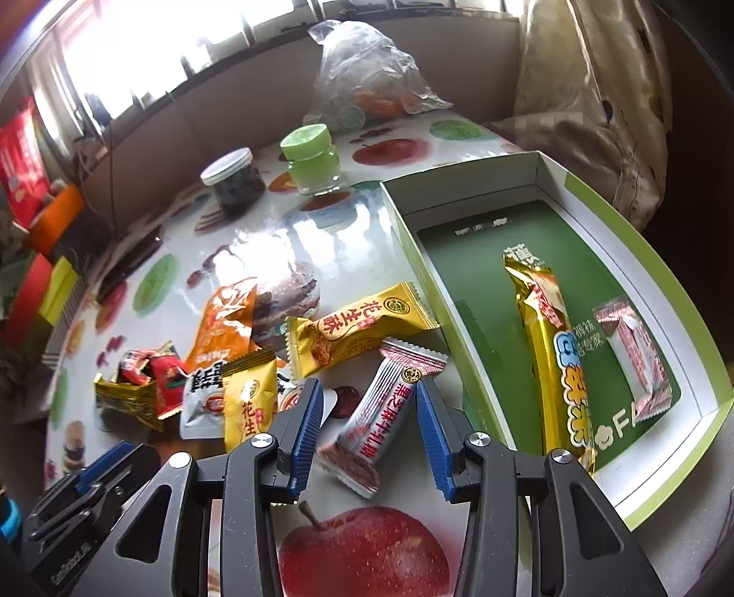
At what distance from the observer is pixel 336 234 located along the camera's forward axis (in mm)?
225

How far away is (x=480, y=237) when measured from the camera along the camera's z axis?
18.2cm

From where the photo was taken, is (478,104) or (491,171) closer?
(491,171)

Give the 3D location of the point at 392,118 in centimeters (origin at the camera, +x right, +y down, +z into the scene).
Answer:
(4.3, -31.7, 38.2)

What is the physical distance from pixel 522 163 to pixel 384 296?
0.17 m

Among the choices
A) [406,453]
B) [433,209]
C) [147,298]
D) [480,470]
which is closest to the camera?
[480,470]

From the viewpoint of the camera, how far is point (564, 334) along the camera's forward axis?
0.350ft

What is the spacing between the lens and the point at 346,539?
0.10 metres

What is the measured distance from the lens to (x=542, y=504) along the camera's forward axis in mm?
55

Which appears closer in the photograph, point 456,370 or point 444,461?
point 444,461

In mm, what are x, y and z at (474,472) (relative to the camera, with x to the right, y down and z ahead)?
(31, 46, 68)

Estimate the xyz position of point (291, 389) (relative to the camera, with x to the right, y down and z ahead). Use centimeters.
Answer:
(-4.0, 4.1, 14.6)

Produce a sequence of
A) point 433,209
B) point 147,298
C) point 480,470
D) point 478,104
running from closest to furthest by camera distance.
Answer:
point 480,470
point 433,209
point 147,298
point 478,104

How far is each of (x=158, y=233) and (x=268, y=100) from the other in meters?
0.33

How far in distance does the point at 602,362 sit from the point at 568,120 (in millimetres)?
511

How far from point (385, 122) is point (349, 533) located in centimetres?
49.4

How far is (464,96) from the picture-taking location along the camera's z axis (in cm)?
45.3

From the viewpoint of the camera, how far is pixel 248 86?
1.236ft

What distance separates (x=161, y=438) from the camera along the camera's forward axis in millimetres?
149

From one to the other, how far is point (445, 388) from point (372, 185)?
0.687 feet

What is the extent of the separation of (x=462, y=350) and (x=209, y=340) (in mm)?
156

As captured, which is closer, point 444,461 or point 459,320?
point 444,461

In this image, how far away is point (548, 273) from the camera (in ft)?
0.46
